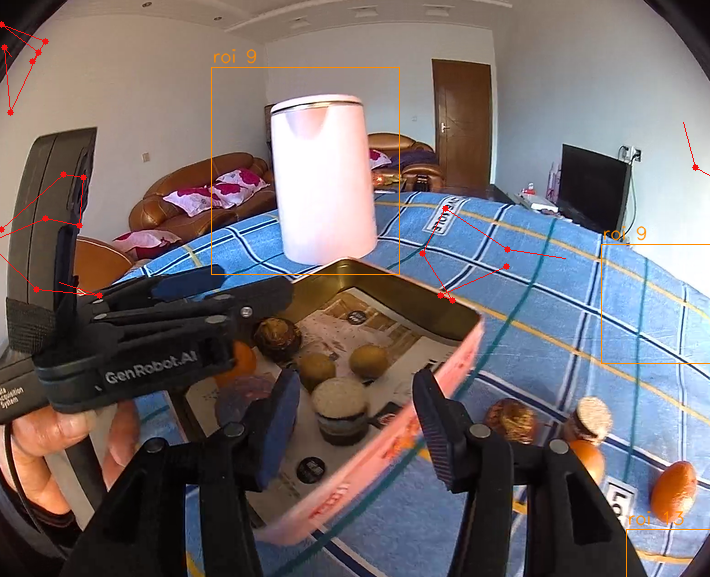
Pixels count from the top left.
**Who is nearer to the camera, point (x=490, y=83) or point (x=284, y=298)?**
Point (x=284, y=298)

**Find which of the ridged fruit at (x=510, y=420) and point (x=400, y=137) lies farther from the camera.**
Point (x=400, y=137)

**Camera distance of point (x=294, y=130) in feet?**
Roughly 0.9 feet

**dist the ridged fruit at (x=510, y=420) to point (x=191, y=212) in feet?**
Roughly 7.7 feet

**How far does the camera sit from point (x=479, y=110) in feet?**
Roughly 10.6 feet

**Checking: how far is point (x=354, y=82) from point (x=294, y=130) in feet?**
Roughly 13.6 feet

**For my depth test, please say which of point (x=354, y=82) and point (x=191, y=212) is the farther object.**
Point (x=354, y=82)

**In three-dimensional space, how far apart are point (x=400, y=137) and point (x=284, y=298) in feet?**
Roughly 12.7 feet

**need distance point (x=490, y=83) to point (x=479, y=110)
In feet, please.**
Roughly 1.7 feet

